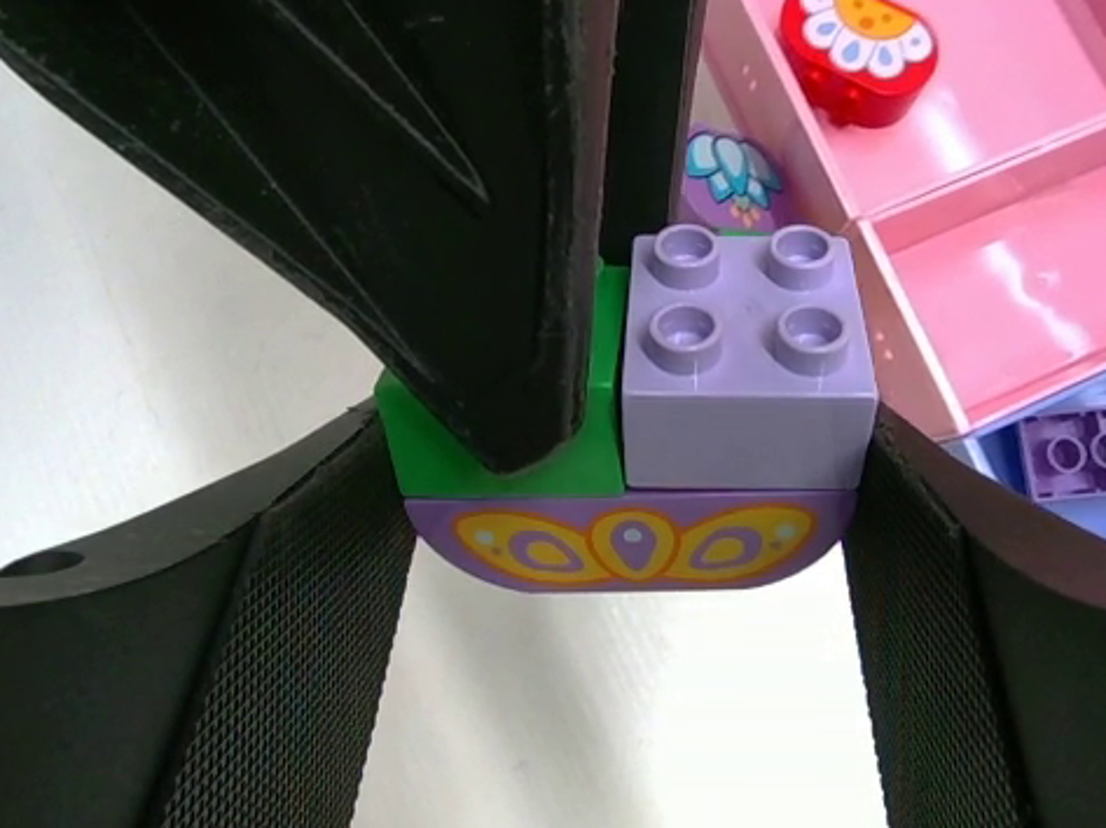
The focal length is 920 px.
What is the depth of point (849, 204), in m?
0.293
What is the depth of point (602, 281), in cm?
13.3
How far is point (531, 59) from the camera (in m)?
0.086
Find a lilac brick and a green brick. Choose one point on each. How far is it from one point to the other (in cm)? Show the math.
Lilac brick: pixel (749, 380), depth ≈ 11.4 cm
Green brick: pixel (438, 468), depth ≈ 12.4 cm
Gap in the image plane ≈ 4.3 cm
Depth gap = 12.4 − 11.4 = 1.0 cm
Distance = √(gap in the image plane² + depth gap²) = √(4.3² + 1.0²) = 4.4 cm
